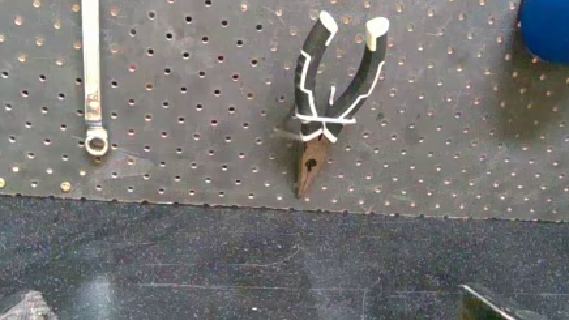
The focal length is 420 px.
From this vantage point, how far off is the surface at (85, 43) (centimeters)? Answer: 28.3 cm.
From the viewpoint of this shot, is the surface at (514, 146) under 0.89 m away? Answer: Yep.
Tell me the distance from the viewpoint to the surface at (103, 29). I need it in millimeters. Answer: That's 285 mm.
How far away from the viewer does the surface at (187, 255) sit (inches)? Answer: Estimated at 12.3 in.
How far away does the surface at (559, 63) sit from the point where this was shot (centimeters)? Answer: I'd estimate 34.4 cm.
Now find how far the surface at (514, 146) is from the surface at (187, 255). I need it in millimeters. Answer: Straight line: 304 mm.
